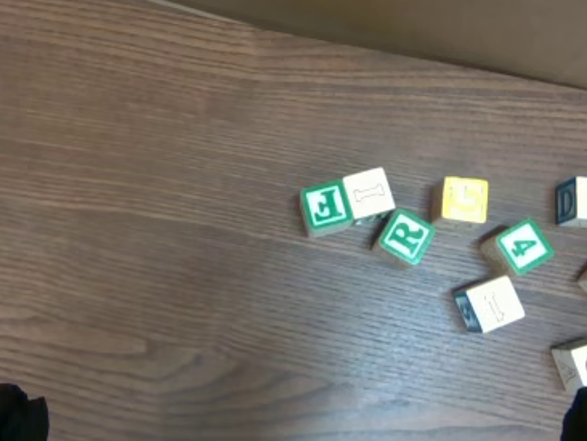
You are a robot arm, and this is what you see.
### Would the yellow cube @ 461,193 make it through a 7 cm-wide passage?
Yes.

